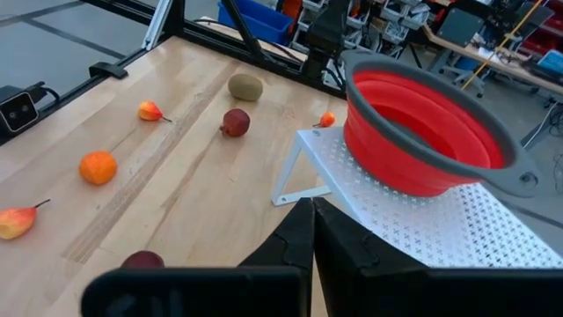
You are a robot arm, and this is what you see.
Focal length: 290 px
- Is the distance from the camera to the surface at (62, 211) greater than the distance to the surface at (220, 67)?
- no
- How far are the surface at (113, 97) and the surface at (143, 142) from each other? A rough figure will do. Write numbers in words.
- one hundred twenty-three millimetres
- The surface at (113, 97) or the surface at (354, 19): which one is nearer the camera?
- the surface at (113, 97)
- Compared with the surface at (432, 95), is the surface at (143, 142) closer to the camera?
- no
- Checking: how far is the surface at (364, 45) from my camera right now? A rough figure will do. Write numbers in words.
- two thousand one hundred eighty-three millimetres
- How distant is the surface at (354, 19) from the surface at (62, 211)? A rough figure will do. Write numbers in words.
- two thousand one hundred seventy millimetres
